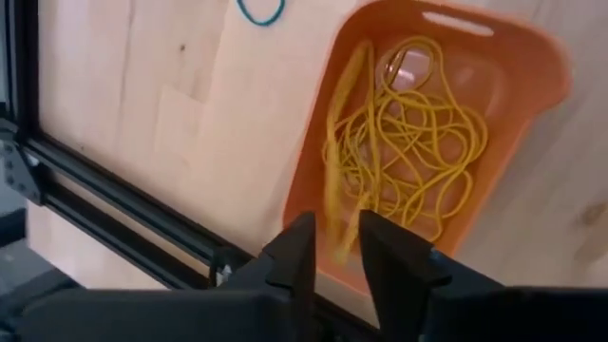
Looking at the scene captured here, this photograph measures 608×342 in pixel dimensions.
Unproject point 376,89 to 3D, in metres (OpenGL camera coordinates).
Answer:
(0.045, 0.054, -0.199)

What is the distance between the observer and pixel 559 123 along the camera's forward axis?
0.174 metres

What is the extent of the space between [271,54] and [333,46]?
89 millimetres

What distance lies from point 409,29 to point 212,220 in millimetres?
227

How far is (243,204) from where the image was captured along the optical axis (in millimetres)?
271

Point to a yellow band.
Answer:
(341, 180)

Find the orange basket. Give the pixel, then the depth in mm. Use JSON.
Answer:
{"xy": [508, 100], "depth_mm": 176}

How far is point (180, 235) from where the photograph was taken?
28.6 cm

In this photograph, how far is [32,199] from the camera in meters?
0.350

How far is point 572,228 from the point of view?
0.609 ft

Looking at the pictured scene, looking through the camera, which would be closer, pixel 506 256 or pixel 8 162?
pixel 506 256

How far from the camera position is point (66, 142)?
0.338 meters

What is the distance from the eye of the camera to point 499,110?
18.0 cm

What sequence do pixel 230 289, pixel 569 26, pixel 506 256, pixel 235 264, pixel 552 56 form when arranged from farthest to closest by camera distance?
pixel 235 264 > pixel 506 256 > pixel 569 26 > pixel 552 56 > pixel 230 289

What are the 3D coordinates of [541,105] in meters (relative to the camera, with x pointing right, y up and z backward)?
(0.106, 0.031, -0.137)

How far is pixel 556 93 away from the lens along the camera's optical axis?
0.128 meters

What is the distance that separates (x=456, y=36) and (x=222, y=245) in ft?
0.797

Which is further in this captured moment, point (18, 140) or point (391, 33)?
point (18, 140)

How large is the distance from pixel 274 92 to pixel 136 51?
0.138 metres
